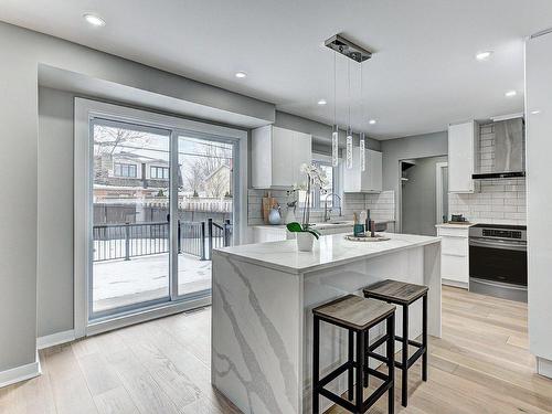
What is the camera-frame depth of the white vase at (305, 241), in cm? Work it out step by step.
Edges: (305, 231), (305, 251)
True size across the view ≈ 13.7 cm
Size in the image = 251 − 231 = 20 px
Focal length ≈ 310 px
Depth = focal length × true size / size in the image = 310 × 13.7 / 20 = 212.3 cm
